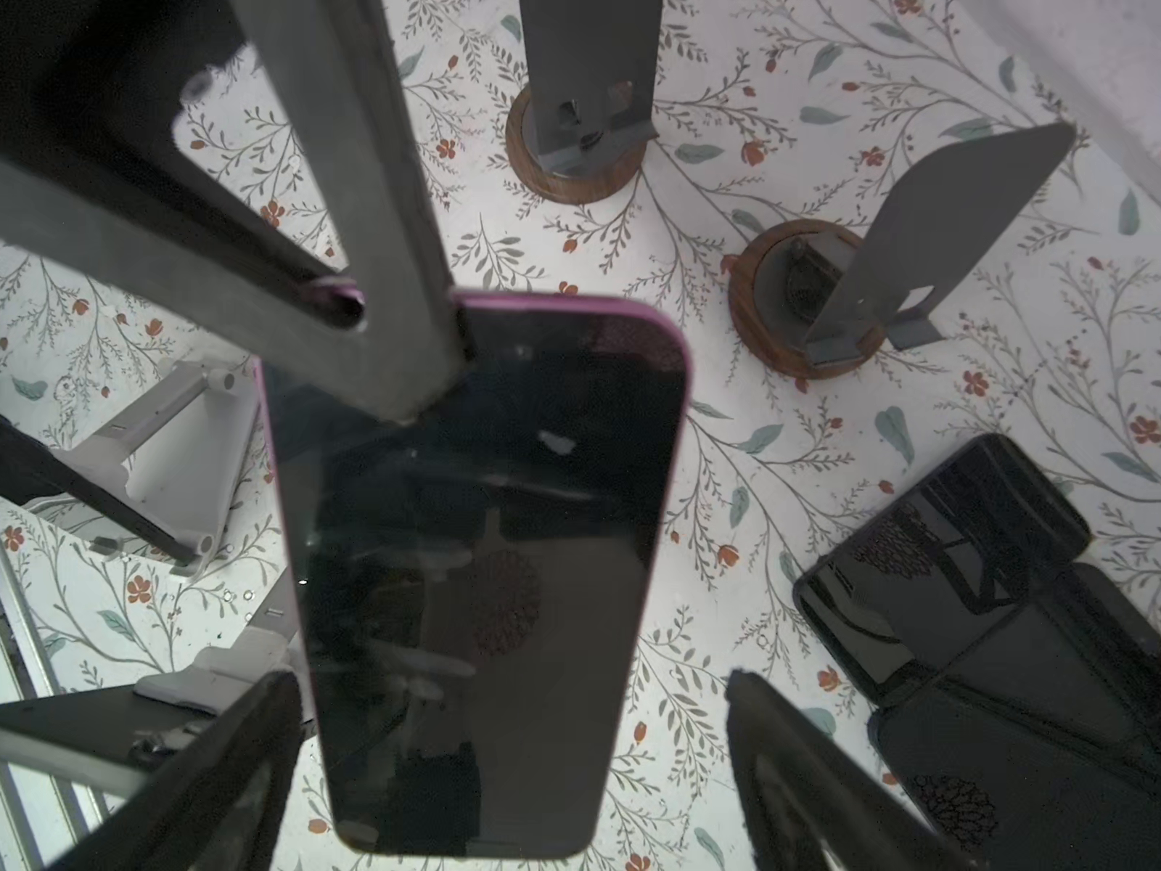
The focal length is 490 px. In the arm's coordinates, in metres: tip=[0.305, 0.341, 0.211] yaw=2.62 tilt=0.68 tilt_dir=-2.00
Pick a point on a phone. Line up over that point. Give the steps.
Phone: at (477, 565)
Going straight down, the gripper lands at: (512, 685)
Error right in the image ≈ -0.005 m
Error up in the image ≈ 0.024 m
Image right, in the arm's axes = (cos(yaw), sin(yaw)) = (cos(2.62), sin(2.62)) = (-0.867, 0.498)
Image up, in the arm's axes = (-sin(yaw), cos(yaw)) = (-0.498, -0.867)
Move = error right * image right + error up * image up = -0.005 * (-0.867, 0.498) + 0.024 * (-0.498, -0.867) = (-0.008, -0.023) m
Target = tip + move = (0.305, 0.341) + (-0.008, -0.023) = (0.297, 0.318) m
Length of the move = sqrt((-0.008)^2 + (-0.023)^2) = 0.024 m
Lined up before the move (within 0.02 m)? 0.024 >= 0.02, so no
